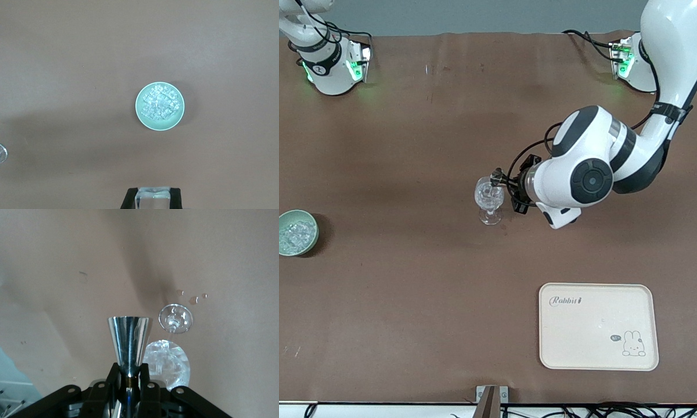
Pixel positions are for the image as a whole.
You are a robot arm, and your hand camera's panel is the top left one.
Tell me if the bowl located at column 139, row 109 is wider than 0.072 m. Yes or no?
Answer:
yes
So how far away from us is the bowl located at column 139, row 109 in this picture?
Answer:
It's roughly 0.587 m from the lens.
